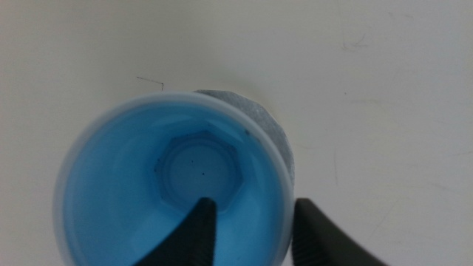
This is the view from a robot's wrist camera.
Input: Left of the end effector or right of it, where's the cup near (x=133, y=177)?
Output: Left.
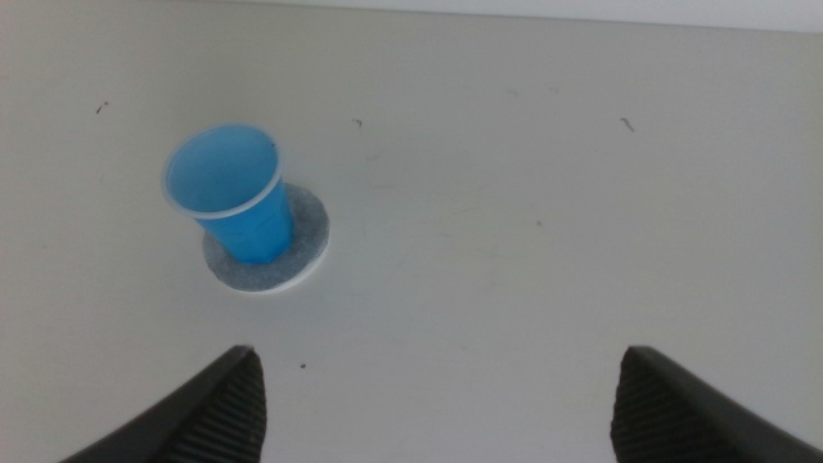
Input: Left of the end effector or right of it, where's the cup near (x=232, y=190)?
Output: Left.
